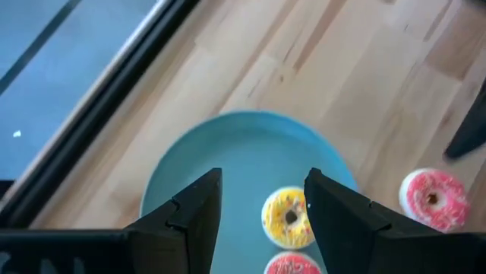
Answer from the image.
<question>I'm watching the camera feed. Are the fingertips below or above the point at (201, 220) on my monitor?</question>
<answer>above</answer>
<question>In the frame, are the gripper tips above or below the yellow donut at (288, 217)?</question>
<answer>above</answer>
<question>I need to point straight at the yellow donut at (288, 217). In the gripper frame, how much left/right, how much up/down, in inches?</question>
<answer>right by 1.0 and down by 2.9</answer>
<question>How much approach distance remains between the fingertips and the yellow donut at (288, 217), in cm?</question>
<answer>7.0</answer>
